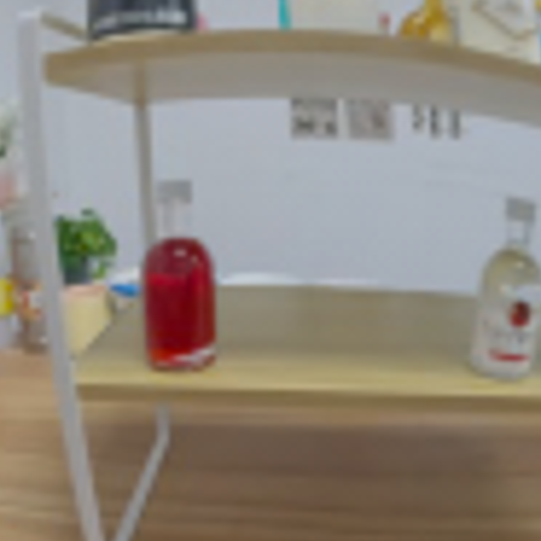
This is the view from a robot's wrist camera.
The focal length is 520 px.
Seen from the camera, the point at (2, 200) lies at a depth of 139.2 cm.
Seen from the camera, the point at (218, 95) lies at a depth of 38.3 cm.
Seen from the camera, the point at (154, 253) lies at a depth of 25.7 cm.
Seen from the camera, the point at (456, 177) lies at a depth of 203.4 cm.
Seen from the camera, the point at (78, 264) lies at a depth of 140.1 cm.
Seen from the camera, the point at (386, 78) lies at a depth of 27.3 cm.
